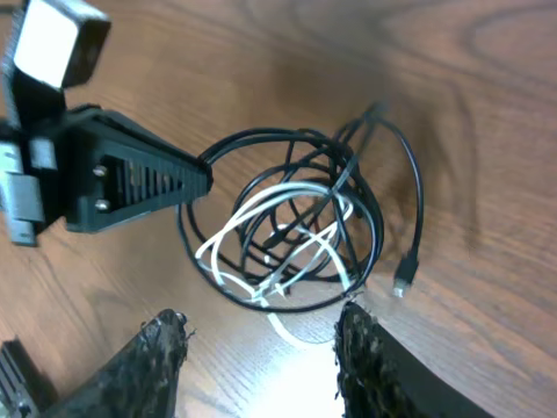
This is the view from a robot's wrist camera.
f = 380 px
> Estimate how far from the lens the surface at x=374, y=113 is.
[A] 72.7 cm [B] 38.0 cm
B
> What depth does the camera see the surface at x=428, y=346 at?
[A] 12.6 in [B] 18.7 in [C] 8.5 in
A
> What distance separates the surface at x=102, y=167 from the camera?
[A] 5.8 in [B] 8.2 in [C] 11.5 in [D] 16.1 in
B
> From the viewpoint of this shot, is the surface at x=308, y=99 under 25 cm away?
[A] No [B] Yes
A
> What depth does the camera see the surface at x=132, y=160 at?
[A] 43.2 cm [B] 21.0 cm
B
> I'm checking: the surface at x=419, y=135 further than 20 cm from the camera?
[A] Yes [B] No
A
